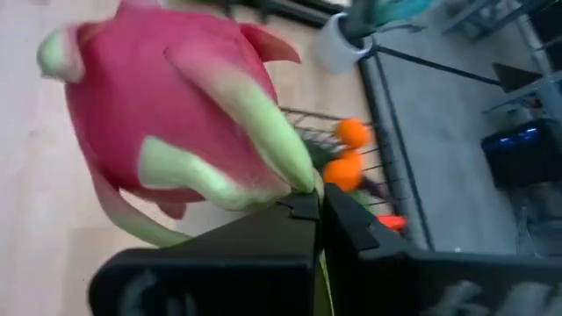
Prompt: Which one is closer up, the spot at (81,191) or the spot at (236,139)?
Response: spot at (236,139)

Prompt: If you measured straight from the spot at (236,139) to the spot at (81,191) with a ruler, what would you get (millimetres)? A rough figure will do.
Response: 322

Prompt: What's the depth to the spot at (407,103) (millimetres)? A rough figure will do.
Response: 2145

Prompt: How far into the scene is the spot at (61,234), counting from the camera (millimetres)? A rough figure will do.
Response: 308

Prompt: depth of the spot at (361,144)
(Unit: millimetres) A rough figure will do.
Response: 375

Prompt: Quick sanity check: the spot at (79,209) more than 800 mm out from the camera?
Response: No.

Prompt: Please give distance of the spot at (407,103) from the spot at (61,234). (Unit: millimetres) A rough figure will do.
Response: 2244

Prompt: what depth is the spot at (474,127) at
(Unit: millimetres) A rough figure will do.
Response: 2474

